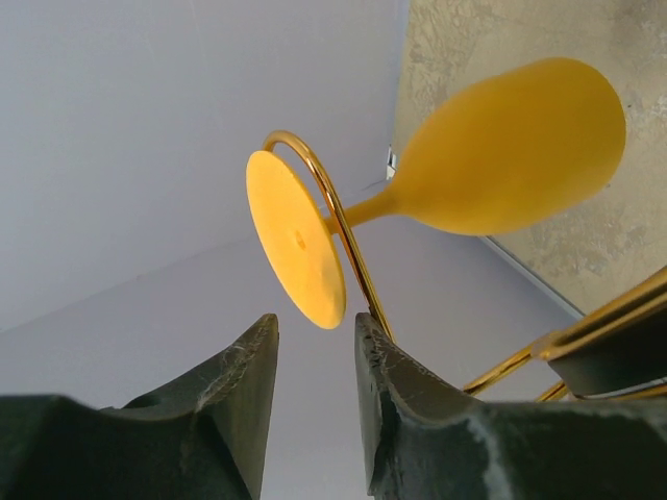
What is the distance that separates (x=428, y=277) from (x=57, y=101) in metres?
0.440

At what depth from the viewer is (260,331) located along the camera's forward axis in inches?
4.80

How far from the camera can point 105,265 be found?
48.1 centimetres

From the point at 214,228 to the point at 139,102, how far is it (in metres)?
0.188

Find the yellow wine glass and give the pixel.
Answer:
[500, 156]

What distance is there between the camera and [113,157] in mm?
411

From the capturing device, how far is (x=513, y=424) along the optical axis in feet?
0.106

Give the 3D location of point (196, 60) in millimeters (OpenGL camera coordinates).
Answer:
(-140, 190, -396)

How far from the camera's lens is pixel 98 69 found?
0.356 metres

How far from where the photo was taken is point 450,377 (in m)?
0.441

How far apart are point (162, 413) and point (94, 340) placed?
47.8 centimetres

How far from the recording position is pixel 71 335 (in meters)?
0.463

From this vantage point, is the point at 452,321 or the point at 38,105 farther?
the point at 452,321

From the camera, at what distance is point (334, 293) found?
0.147 meters

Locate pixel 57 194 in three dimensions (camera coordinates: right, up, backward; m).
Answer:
(-0.282, 0.059, -0.402)

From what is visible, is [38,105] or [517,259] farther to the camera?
[517,259]

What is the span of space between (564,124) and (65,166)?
0.424 metres

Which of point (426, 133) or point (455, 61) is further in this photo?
point (455, 61)
